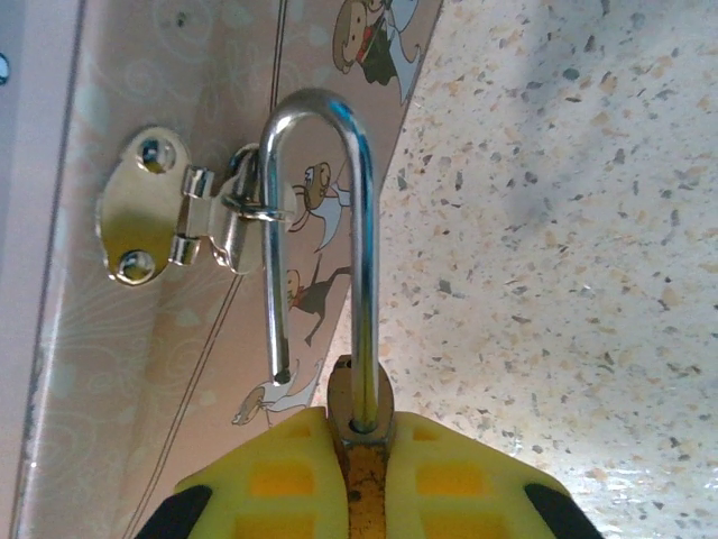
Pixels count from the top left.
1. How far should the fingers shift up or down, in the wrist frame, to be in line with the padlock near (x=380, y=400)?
1.6 centimeters up.
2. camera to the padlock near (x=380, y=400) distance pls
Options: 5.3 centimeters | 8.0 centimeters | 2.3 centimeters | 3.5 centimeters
8.0 centimeters
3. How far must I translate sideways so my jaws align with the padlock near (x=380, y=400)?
0.2 centimeters right.
